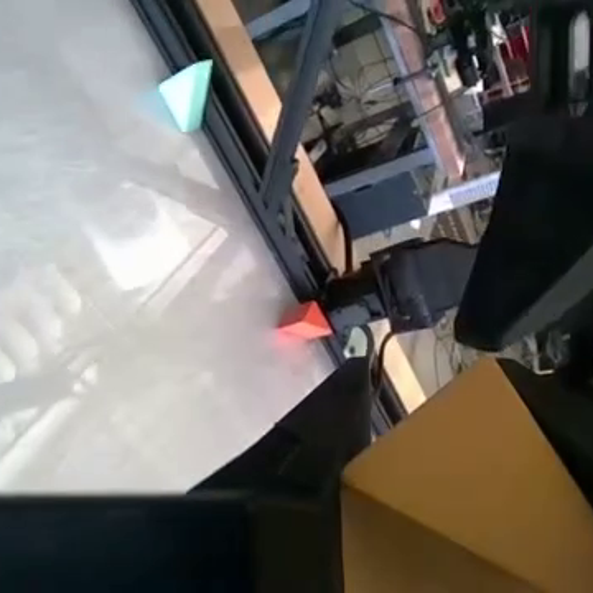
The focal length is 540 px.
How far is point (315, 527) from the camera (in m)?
0.052
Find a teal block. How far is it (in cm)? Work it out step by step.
Pixel: (185, 88)
Endpoints: (182, 71), (203, 112)
Size in the image = √((203 − 182)² + (112 − 71)²) = 46 px
True size ≈ 3.9 cm
Depth = focal length × true size ÷ size in the image = 540 × 3.9 ÷ 46 = 45.8 cm
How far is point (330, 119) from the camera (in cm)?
230.8
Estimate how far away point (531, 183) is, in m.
0.149
